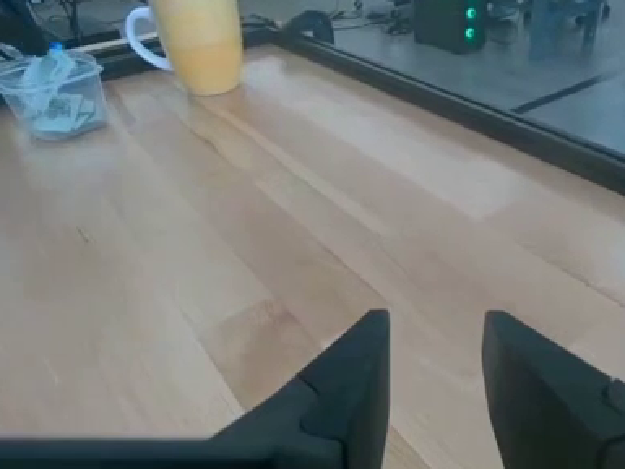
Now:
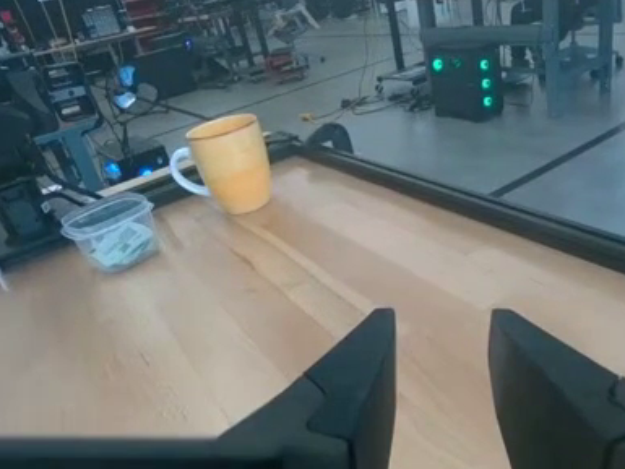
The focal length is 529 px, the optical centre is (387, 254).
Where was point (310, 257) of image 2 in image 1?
[284, 147]
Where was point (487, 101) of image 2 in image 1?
[469, 33]
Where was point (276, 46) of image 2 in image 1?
out of view
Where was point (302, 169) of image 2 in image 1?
[277, 58]
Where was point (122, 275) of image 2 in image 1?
[62, 144]
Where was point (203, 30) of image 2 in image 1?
out of view
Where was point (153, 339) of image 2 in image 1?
[96, 216]
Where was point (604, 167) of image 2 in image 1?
[578, 117]
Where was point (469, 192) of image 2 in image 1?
[466, 98]
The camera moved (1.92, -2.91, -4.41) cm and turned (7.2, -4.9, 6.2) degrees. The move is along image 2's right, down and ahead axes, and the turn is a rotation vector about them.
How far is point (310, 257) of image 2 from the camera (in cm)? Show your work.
Same point in image 1: (284, 147)
Lens distortion: small
With the camera's turn undone = (284, 147) rotated by (-7.2, 4.9, -6.2) degrees = (324, 225)
Shift in y = 225 - 257 = -32 px
Pixels from centre = 225 - 254 = -29 px
Depth = (focal length · move down - pixels from centre · move ahead) / shift = (529 · (-2.91) - (-29) · (-4.41)) / (-32) = (-1539.39 - 127.89) / (-32) = -1667.28 / (-32) = 52.1 cm
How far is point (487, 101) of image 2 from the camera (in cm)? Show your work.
Same point in image 1: (469, 33)
Lens distortion: small
With the camera's turn undone = (469, 33) rotated by (-7.2, 4.9, -6.2) degrees = (491, 95)
Shift in y = 95 - 101 = -6 px, too small to triangulate
Depth ≈ 349.6 cm
